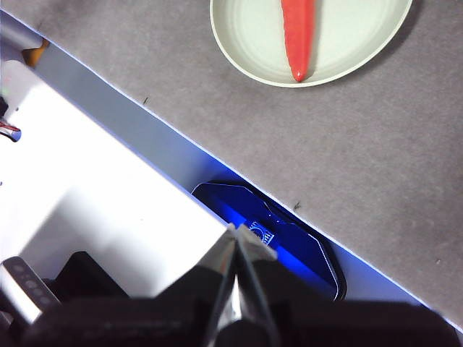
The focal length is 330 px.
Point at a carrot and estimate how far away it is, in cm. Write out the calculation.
Location: (298, 11)
Edges: (285, 41), (312, 41)
Apparent size = 312 - 285 = 27 px
Actual size ~ 2.6 cm
Distance = focal length * actual size / apparent size = 330 * 2.6 / 27 = 31.8 cm
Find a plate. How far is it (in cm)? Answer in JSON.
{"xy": [354, 29], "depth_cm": 32.4}
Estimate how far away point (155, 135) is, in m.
1.268
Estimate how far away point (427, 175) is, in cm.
28.9
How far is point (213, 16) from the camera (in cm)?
36.0
